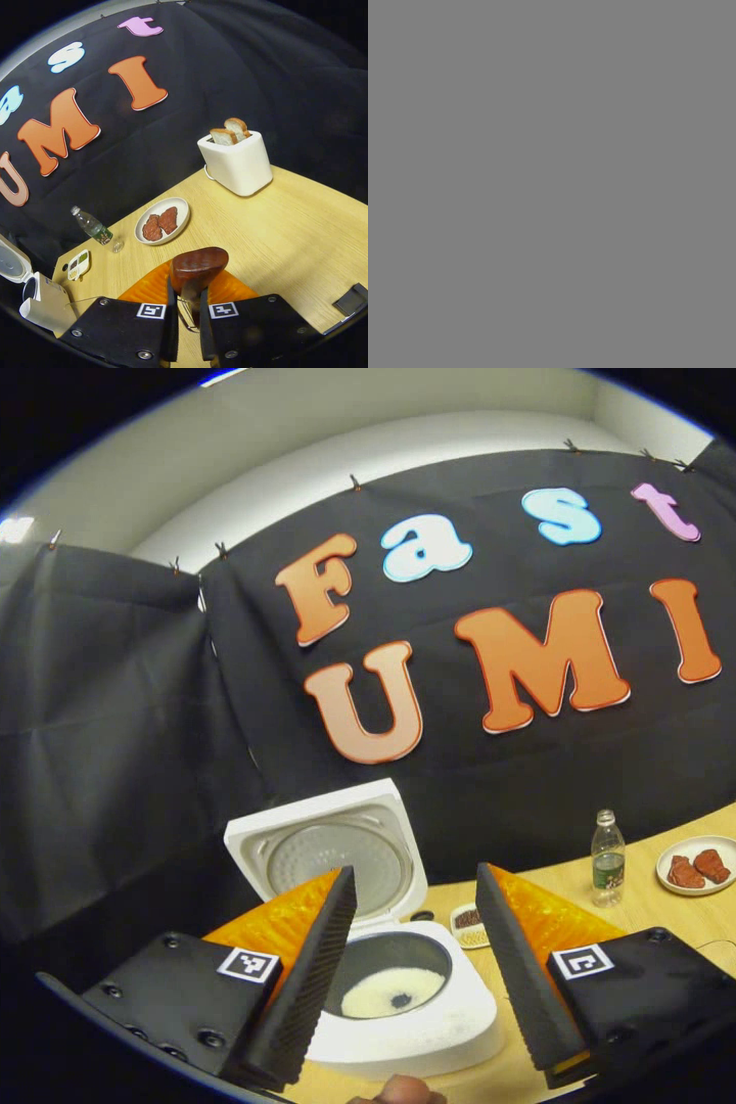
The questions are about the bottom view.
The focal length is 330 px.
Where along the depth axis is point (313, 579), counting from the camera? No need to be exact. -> 86 centimeters
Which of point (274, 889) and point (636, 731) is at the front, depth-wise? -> point (274, 889)
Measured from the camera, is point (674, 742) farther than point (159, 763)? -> no
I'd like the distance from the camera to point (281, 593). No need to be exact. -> 92 centimeters
